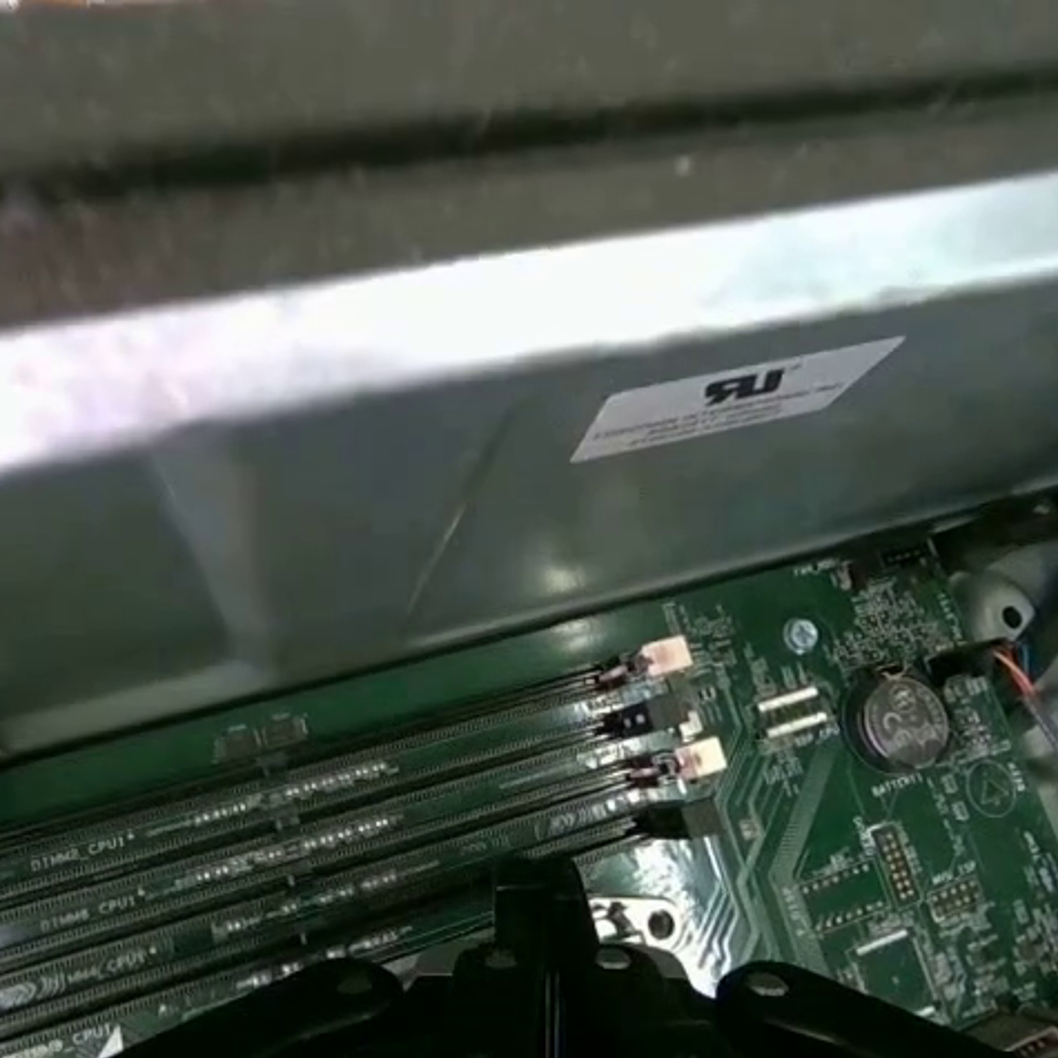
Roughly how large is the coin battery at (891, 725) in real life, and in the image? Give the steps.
True size ≈ 2.2 cm
Opposite edges: (847, 725), (947, 725)
Size in pixels = 947 − 847 = 100 px
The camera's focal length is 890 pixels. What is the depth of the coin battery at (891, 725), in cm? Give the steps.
Distance from the camera = focal length × true size / size in pixels = 890 × 2.2 / 100 = 19.6 cm
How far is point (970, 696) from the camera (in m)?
0.202
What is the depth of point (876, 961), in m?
0.180
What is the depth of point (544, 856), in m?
0.172
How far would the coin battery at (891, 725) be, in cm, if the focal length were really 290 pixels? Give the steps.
Distance from the camera = focal length × true size / size in pixels = 290 × 2.2 / 100 = 6.4 cm
